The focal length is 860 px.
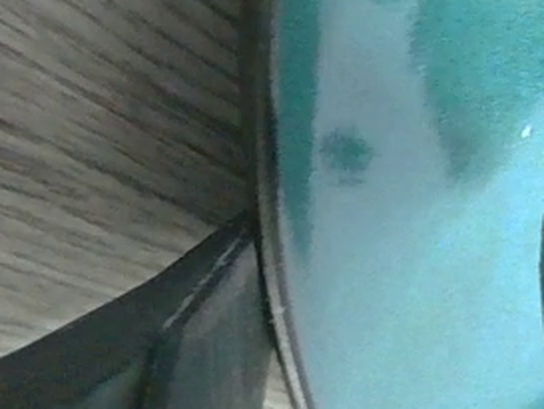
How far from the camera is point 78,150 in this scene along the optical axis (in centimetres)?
13.0

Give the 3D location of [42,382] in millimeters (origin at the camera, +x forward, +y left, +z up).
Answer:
(76, 18, -14)

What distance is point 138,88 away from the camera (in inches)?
5.10

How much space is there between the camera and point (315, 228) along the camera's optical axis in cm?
14.4

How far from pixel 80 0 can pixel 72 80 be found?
1.2cm

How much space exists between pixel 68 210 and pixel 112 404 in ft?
0.22

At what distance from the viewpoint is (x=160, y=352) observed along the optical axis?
8.6 centimetres

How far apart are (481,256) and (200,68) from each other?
7.2 centimetres

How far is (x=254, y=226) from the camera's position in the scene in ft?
0.43

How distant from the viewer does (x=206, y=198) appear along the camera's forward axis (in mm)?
146

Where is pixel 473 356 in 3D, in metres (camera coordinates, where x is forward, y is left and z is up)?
(0.184, -0.043, -0.032)

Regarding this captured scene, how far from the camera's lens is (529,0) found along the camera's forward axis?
0.14 m

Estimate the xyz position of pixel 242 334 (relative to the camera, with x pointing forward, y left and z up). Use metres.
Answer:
(0.115, 0.003, -0.016)

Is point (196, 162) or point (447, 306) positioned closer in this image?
point (196, 162)

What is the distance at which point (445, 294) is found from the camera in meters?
0.17

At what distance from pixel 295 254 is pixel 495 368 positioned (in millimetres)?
72

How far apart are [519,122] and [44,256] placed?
3.37 inches

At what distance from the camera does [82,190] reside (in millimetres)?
134

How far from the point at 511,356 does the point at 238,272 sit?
0.10 m

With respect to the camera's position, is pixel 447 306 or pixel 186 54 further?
pixel 447 306
